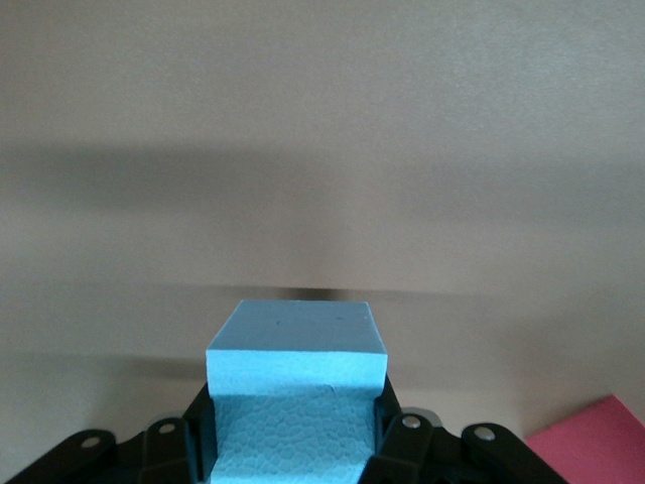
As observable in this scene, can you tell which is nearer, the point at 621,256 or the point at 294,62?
the point at 294,62

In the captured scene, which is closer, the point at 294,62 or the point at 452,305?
the point at 294,62

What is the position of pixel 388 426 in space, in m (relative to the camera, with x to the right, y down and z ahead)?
(0.019, 0.055, 0.118)

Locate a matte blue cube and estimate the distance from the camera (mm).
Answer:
(297, 397), 127 mm

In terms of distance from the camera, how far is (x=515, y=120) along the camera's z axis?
178mm

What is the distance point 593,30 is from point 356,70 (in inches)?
4.05

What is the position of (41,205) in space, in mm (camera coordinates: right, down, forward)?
(-145, -20, 197)

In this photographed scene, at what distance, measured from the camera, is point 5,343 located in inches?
8.72

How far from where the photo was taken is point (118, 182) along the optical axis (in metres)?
0.192

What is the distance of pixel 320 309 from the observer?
0.169m

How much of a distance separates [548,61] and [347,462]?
0.183 m

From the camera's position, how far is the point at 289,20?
0.169m

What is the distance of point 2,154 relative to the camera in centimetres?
19.0

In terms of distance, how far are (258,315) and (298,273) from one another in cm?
4.9

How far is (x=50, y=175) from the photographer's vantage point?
193mm

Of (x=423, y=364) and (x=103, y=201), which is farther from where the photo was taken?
(x=423, y=364)

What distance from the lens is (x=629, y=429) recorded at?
0.686ft

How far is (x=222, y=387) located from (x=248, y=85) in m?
0.130

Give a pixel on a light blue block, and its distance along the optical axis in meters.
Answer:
(297, 377), 0.126 meters
